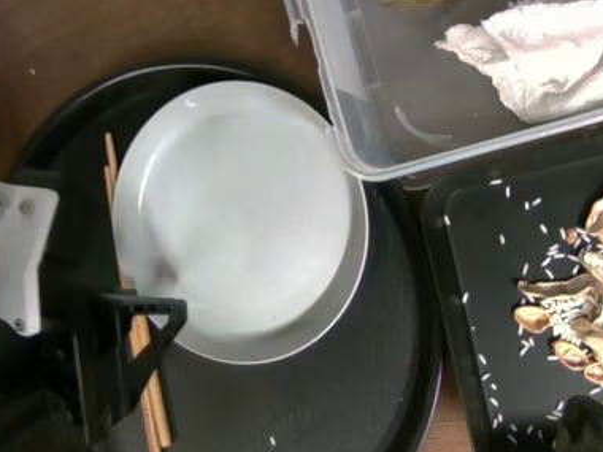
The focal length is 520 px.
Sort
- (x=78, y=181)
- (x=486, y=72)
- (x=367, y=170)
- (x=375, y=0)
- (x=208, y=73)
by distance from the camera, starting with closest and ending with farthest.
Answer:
(x=367, y=170)
(x=486, y=72)
(x=375, y=0)
(x=208, y=73)
(x=78, y=181)

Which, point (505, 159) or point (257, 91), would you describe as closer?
point (505, 159)

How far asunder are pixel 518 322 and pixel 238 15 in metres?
0.273

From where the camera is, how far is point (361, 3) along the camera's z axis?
32.6 centimetres

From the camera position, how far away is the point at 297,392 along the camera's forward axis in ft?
1.169

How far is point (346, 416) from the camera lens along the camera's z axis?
345 mm

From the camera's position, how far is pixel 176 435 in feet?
1.290

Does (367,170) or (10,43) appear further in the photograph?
(10,43)

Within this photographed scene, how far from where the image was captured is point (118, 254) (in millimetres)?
372

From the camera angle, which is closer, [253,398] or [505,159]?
[505,159]

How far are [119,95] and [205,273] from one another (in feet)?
0.483

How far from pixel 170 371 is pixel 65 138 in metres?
0.198

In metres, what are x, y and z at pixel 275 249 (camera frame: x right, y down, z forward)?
(-0.018, 0.016, 0.354)

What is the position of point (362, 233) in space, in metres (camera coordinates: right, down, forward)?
(0.039, 0.005, 0.325)

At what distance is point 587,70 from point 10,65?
0.424 metres

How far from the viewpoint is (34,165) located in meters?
0.407

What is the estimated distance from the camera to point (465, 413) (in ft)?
1.023

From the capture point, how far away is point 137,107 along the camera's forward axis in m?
0.384

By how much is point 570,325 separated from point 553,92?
0.134 metres

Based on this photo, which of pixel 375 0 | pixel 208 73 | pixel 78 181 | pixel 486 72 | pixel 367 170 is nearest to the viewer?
pixel 367 170

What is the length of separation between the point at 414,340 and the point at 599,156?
15.3cm

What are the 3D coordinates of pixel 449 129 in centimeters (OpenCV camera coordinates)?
(9.0, -5.9, 31.1)

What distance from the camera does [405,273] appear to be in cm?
32.7
